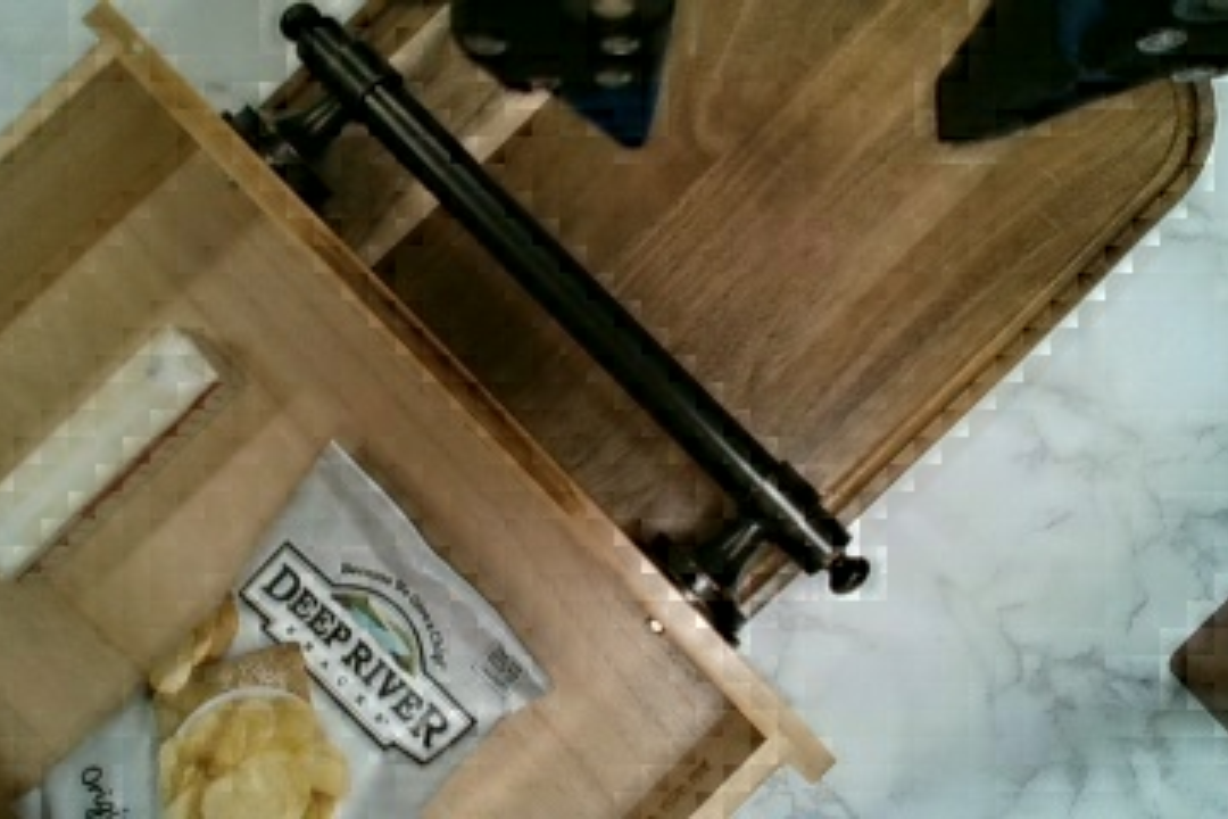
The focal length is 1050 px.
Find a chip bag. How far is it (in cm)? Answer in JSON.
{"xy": [312, 680], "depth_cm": 39.3}
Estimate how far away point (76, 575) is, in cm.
43.6
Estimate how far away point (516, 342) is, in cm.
45.6
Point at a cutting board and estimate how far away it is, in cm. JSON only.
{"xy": [874, 257], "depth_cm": 45.0}
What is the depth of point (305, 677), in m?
0.394
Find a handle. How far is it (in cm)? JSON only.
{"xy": [567, 298], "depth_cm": 38.5}
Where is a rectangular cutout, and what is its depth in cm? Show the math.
Pixel: (90, 452)
Edges: (61, 422), (116, 478)
Size in the image = √((116 - 61)² + (478 - 422)²) = 78 px
True size ≈ 3.0 cm
Distance = focal length · true size / size in the image = 1050 · 3.0 / 78 = 40.4 cm
